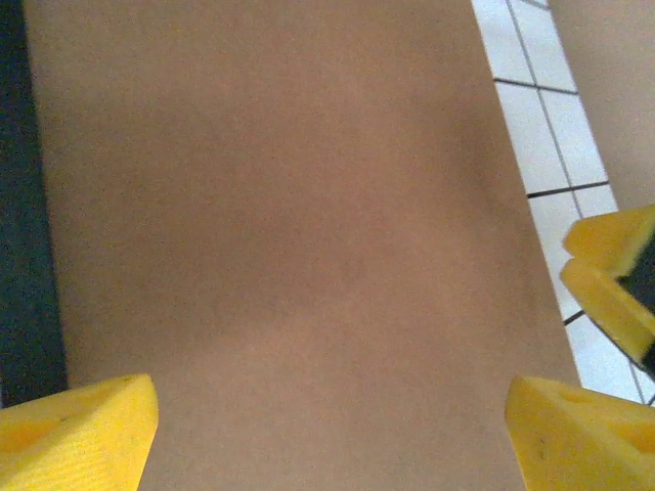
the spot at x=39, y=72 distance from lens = 0.138 meters
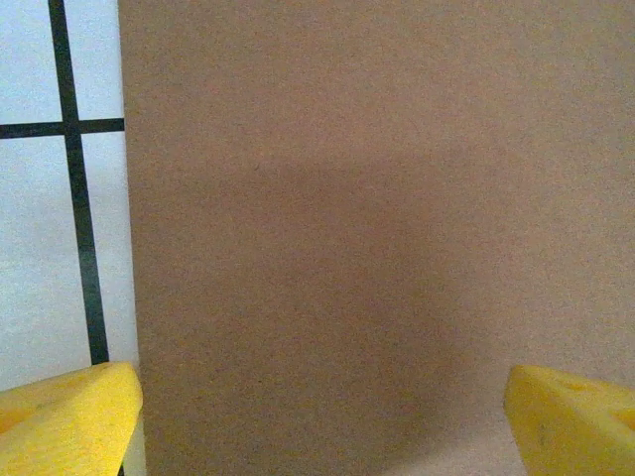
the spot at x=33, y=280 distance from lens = 0.092 meters
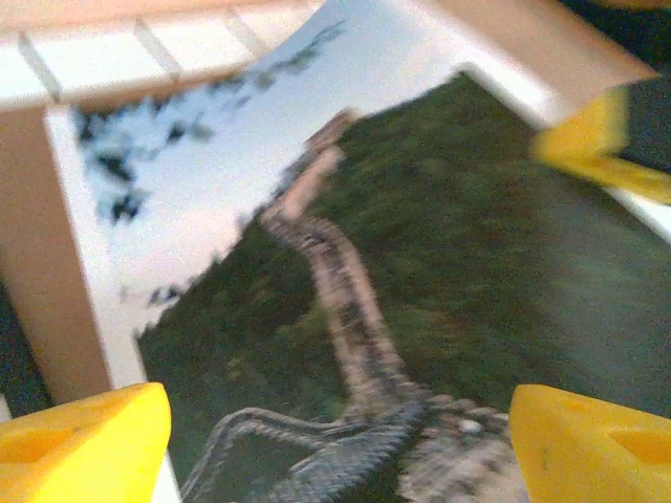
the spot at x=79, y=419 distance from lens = 0.073 meters
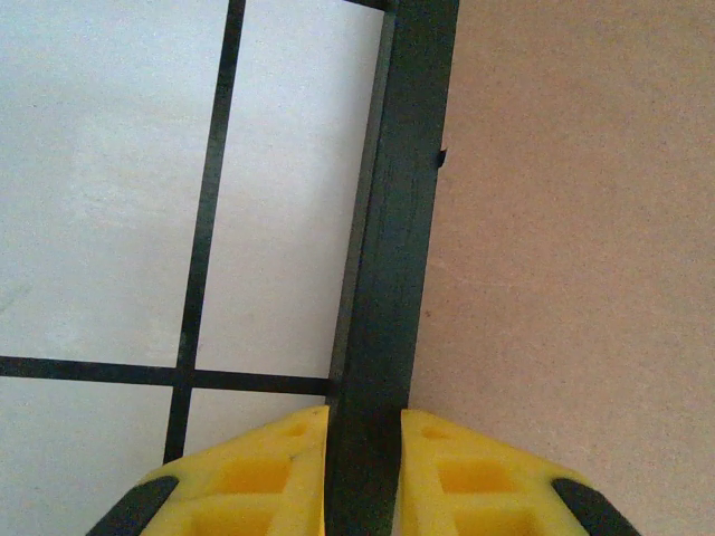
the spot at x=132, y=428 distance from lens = 0.093 meters
